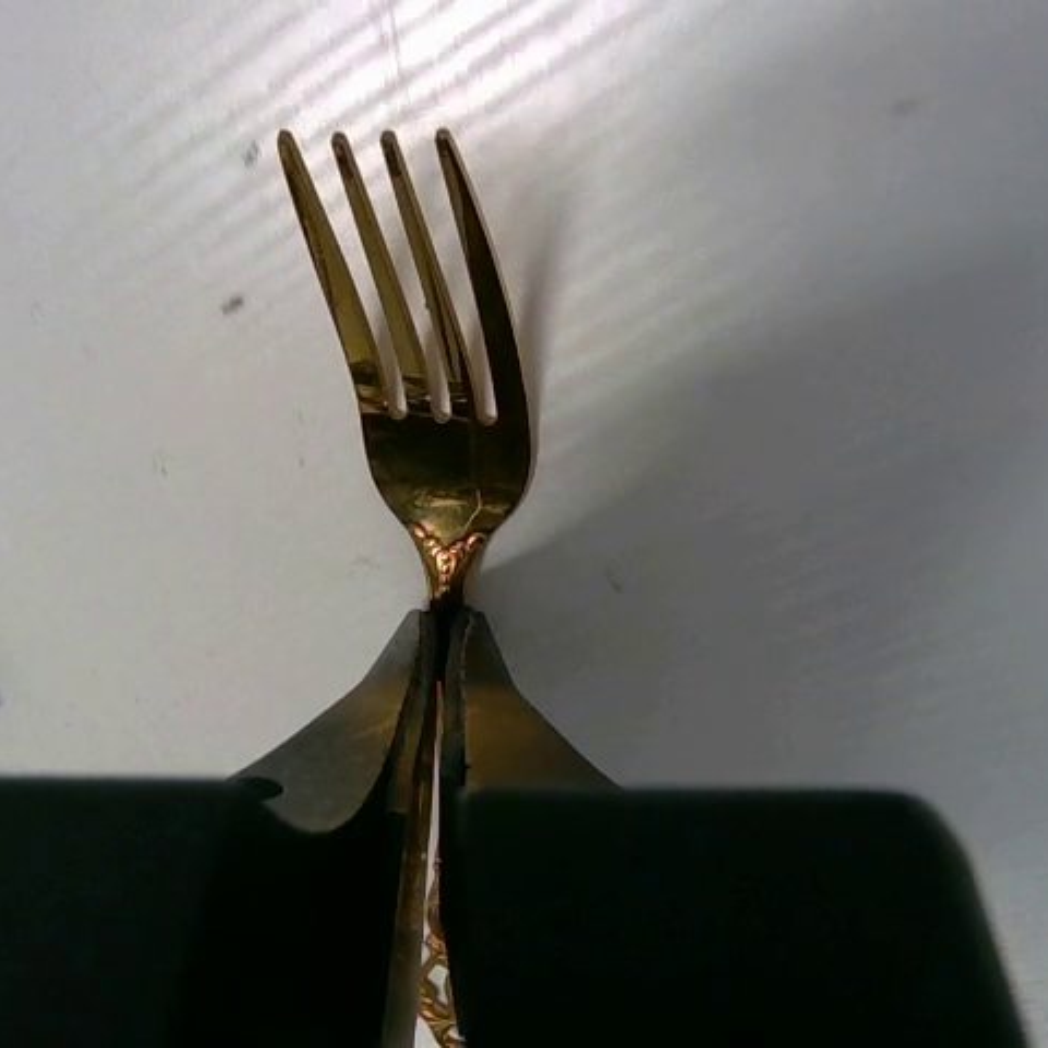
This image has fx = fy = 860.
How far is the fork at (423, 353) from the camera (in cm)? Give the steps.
True size ≈ 2.5 cm
Edges: (349, 375), (513, 327)
Size in pixels = √((513 − 349)² + (375 − 327)²) = 171 px
Depth = focal length × true size / size in pixels = 860 × 2.5 / 171 = 12.6 cm
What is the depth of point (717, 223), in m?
0.111
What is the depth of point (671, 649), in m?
0.142
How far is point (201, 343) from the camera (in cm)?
13.4
